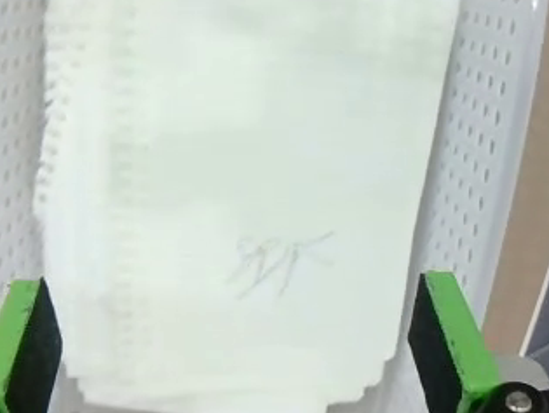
<question>Where along the depth axis is the spot at pixel (272,169), counting from the camera? Round it. Write numbers in words.</question>
<answer>thirty centimetres</answer>
<question>Who is nearer to the camera, the spot at pixel (436,84) or the spot at pixel (23,401)?</question>
<answer>the spot at pixel (23,401)</answer>
<question>What's the depth of the spot at pixel (283,119) in this frame? Round it. Write numbers in words.</question>
<answer>twenty-nine centimetres</answer>
<question>From the camera, how far is the spot at pixel (169,243)? Round it. Write numbers in words.</question>
<answer>thirty centimetres</answer>
<question>Estimate the real-world distance between the spot at pixel (23,401) and the spot at pixel (21,54). Round it. Write numbers in words.</question>
<answer>nineteen centimetres</answer>
<question>How far is the spot at pixel (21,54) from me, looking through this camera? Round it. Write numbers in words.</question>
<answer>twenty-five centimetres</answer>
